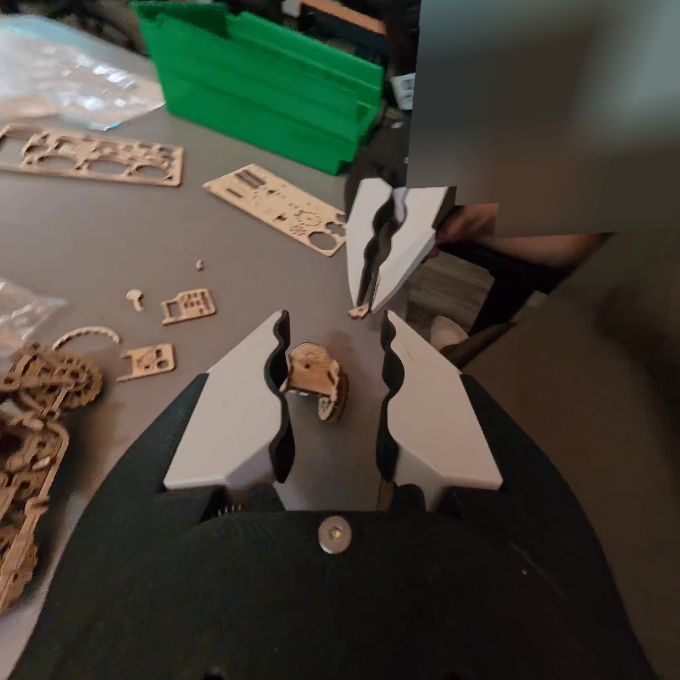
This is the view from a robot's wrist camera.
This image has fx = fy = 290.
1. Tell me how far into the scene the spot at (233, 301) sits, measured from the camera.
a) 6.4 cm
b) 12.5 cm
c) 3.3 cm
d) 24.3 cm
d
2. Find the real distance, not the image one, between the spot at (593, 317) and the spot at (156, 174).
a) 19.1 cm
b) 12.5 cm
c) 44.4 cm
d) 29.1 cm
c
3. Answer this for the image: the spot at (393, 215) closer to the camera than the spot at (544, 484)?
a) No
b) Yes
a
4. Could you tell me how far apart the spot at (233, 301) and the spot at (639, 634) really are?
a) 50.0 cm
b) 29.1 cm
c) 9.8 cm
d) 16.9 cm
b
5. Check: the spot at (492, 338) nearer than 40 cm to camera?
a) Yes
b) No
a
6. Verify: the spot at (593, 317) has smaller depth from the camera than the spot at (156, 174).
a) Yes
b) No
a
